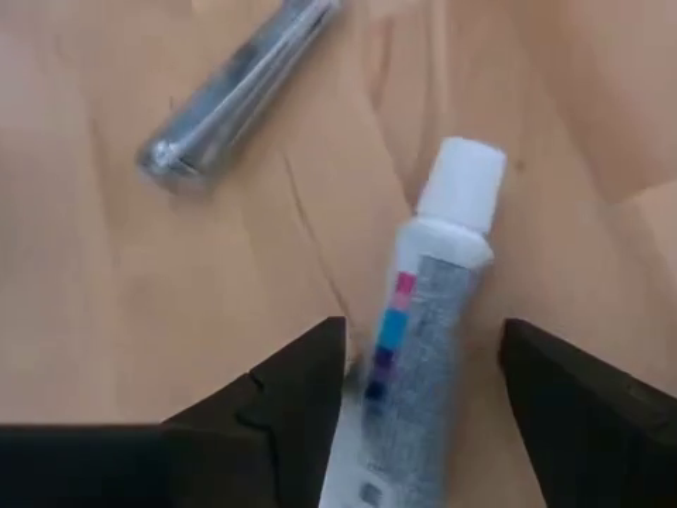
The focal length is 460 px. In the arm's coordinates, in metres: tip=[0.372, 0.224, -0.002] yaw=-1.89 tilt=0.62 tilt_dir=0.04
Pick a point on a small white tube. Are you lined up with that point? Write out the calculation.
Small white tube: pixel (421, 305)
Spot straight below the gripper: (435, 333)
Gap right in the picture ≈ -0.001 m
Gap up in the picture ≈ 0.005 m
Picture right, in the arm's axes = (cos(yaw), sin(yaw)) = (cos(-1.89), sin(-1.89)) = (-0.314, -0.949)
Picture up, in the arm's axes = (-sin(yaw), cos(yaw)) = (0.949, -0.314)
Move = gap right × picture right + gap up × picture up = -0.001 × (-0.314, -0.949) + 0.005 × (0.949, -0.314) = (0.005, -0.001) m
Goal = tip + move = (0.372, 0.224) + (0.005, -0.001) = (0.377, 0.223) m
Distance to move = √(0.005² + (-0.001)²) = 0.005 m
Lined up (within 0.02 m)? 0.005 < 0.02, so yes
